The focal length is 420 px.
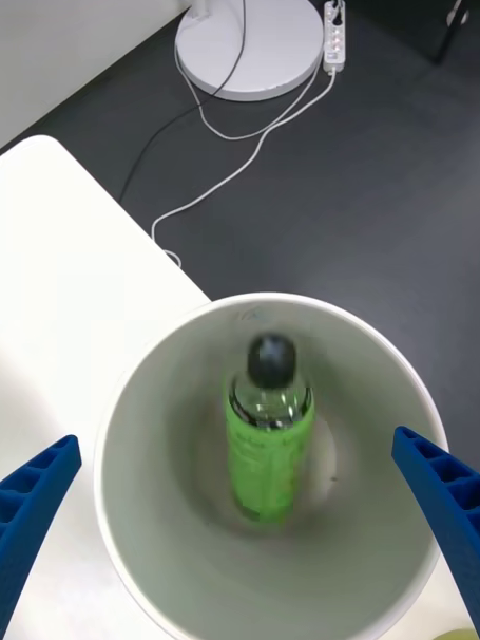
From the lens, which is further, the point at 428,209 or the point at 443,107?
the point at 443,107

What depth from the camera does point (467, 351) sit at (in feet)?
3.90

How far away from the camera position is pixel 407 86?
5.065ft

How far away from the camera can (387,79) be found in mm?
1563

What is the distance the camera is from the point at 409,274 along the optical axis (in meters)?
1.29

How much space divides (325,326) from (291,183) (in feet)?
4.09

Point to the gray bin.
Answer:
(266, 477)

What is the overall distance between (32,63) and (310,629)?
70.84 inches

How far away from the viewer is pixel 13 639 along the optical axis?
41.7 centimetres

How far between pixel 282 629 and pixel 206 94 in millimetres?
1726

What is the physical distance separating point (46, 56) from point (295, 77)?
899mm

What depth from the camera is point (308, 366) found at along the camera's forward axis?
353 millimetres

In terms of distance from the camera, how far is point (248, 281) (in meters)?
1.32

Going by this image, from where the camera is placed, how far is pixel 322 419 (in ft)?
1.39

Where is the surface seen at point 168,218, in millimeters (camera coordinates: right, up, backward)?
(-245, 348, -1419)

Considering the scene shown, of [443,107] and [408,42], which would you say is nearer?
[443,107]

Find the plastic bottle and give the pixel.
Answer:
[266, 441]

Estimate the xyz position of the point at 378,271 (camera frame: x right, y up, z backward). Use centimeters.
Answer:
(43.1, 15.0, -129.5)

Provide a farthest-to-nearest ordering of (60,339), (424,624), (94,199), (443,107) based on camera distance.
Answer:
1. (443,107)
2. (94,199)
3. (60,339)
4. (424,624)
